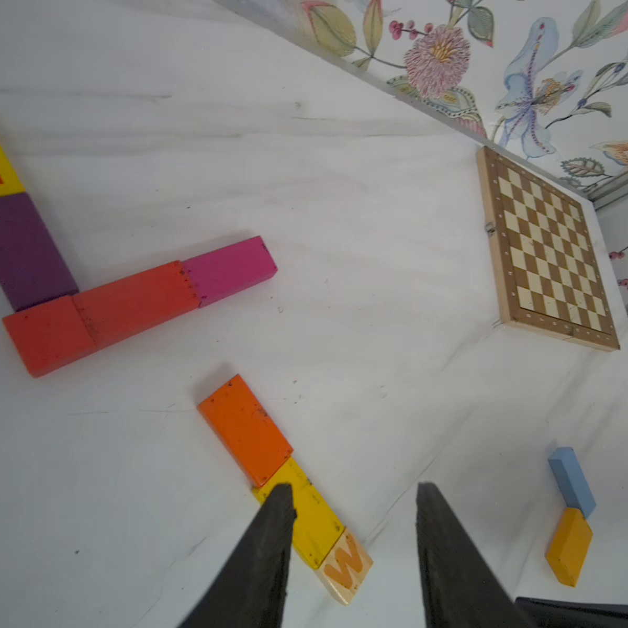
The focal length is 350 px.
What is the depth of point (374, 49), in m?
0.43
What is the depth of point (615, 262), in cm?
68.8
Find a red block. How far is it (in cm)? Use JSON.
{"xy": [136, 299], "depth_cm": 20.7}
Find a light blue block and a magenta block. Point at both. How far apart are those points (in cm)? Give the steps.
Light blue block: at (571, 480), depth ~ 36.5 cm
Magenta block: at (230, 269), depth ~ 24.3 cm
Difference across the image ~ 36.6 cm
Depth difference = 36.5 - 24.3 = 12.2 cm
Distance = sqrt(difference across the image**2 + depth difference**2) = sqrt(36.6**2 + 12.2**2) = 38.6 cm
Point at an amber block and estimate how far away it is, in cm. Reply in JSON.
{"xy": [567, 546], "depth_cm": 33.5}
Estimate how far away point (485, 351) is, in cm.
37.9
